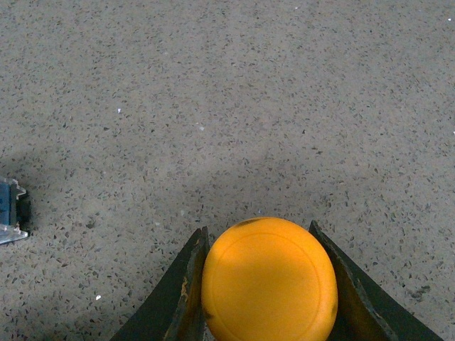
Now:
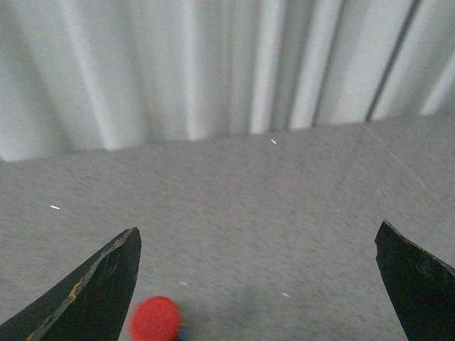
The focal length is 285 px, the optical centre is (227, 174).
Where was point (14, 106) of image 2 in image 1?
out of view
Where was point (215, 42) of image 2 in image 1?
out of view
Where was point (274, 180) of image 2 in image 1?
out of view
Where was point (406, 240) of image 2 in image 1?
on the gripper
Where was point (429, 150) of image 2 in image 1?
out of view
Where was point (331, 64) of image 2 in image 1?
out of view
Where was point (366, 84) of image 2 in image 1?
out of view
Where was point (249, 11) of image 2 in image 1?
out of view
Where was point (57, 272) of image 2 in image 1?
out of view
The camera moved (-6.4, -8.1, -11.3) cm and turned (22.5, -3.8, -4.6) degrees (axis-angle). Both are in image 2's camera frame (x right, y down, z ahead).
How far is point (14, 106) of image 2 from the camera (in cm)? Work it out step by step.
In image 1: out of view, so can't triangulate
Depth by eye ≈ 41.3 cm
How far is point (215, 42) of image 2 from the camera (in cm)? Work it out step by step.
In image 1: out of view, so can't triangulate
Depth by eye ≈ 42.8 cm
